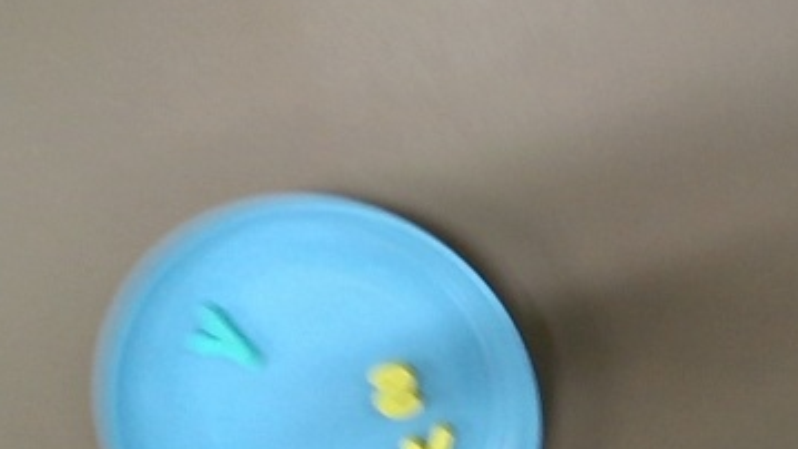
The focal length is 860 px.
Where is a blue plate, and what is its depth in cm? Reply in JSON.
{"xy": [321, 398], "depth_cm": 39.3}
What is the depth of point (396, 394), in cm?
38.5
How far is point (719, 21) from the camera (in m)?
0.357
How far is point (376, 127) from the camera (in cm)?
37.7
